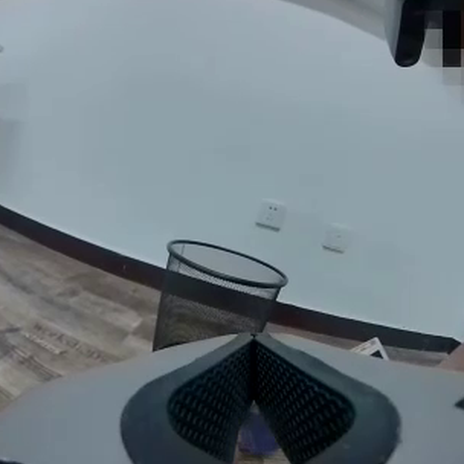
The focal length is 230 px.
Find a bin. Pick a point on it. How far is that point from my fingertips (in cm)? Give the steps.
Where the fingertips would meet: at (268, 327), depth: about 11.0 cm
Bin: at (219, 290), depth: about 34.2 cm
Forward = object depth - fingertip depth = 34.2 - 11.0 = 23.2 cm
Right of the fingertips: about -5.9 cm
Down from the fingertips: about 5.2 cm
Straight-line distance = sqrt(forward^2 + right^2 + down^2) = sqrt(23.2^2 + (-5.9)^2 + 5.2^2) = 24.5 cm
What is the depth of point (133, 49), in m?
0.767
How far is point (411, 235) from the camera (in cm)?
85.0
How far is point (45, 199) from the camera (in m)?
0.775
